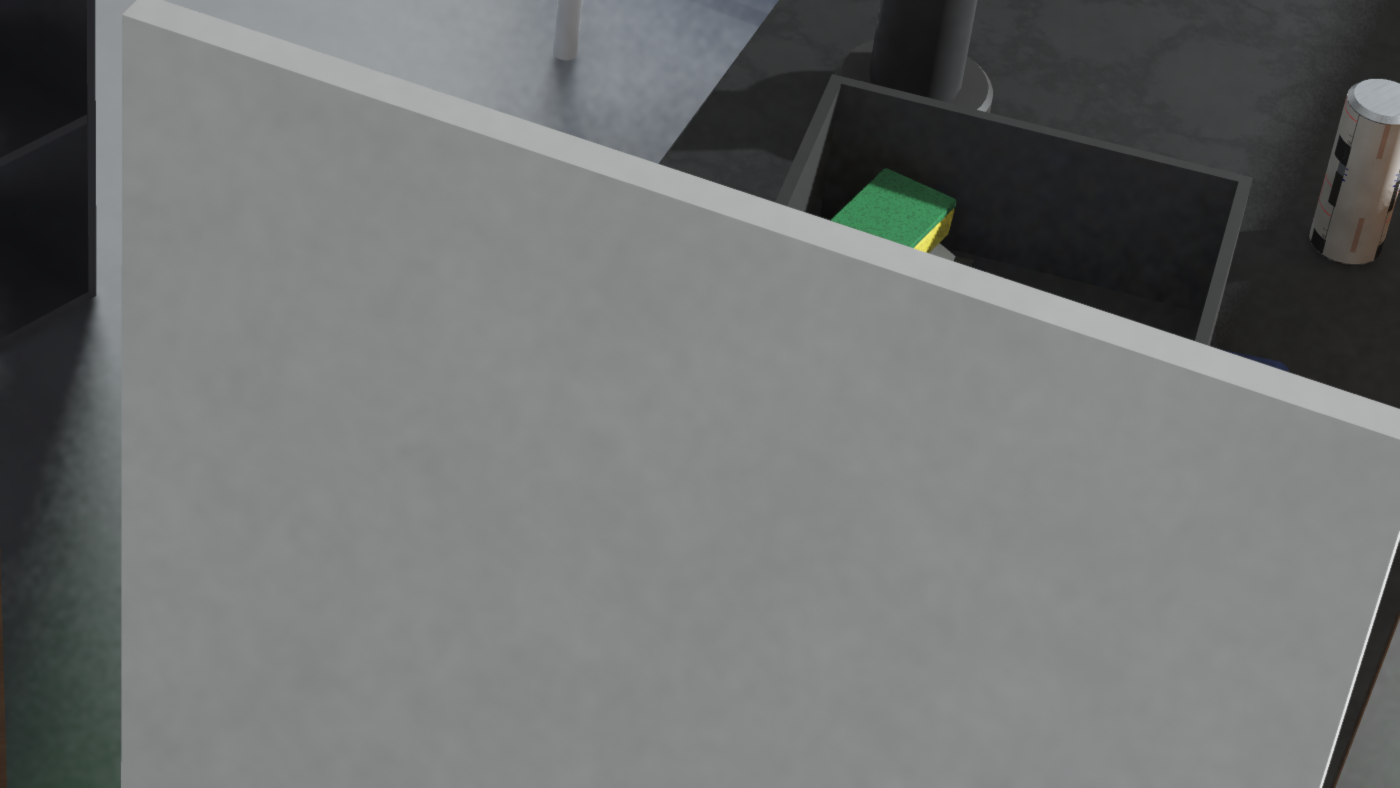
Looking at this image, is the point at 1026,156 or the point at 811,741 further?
the point at 1026,156

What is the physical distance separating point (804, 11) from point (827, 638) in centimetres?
112.8

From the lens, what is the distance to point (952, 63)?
2633mm

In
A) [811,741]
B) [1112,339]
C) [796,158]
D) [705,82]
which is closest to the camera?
[1112,339]

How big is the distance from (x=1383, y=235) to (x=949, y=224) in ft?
1.094

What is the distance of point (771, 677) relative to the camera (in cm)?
177.1

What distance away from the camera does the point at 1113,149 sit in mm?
2486

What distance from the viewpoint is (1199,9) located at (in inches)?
112.20

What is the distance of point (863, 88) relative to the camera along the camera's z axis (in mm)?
2511

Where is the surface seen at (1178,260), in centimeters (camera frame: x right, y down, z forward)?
(33.5, -9.3, 252.7)

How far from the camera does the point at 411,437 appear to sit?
5.807 feet

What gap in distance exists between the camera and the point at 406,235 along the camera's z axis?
1.694m

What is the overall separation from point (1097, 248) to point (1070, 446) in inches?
37.05

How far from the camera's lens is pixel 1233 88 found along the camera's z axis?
2771 mm

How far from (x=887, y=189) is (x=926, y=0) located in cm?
17.2

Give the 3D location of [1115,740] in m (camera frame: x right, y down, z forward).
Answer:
(0.197, 0.164, 1.707)

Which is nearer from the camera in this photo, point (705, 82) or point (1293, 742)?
point (1293, 742)
